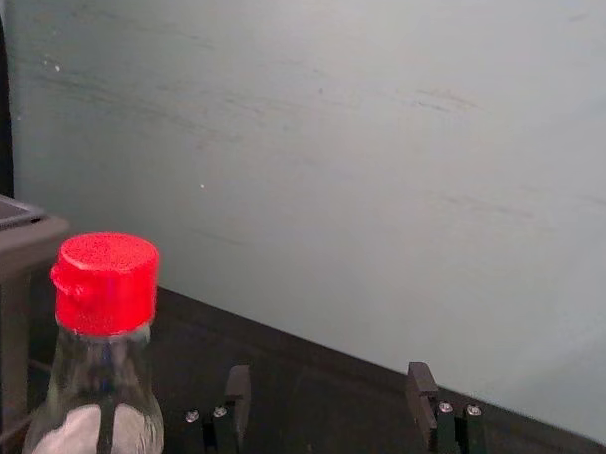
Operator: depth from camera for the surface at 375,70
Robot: 23.8 in.
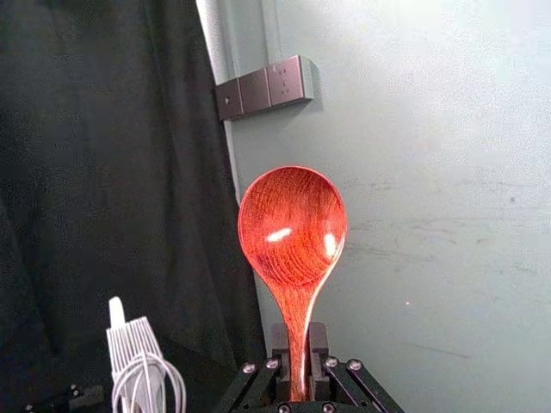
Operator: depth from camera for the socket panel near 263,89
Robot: 29.5 in.
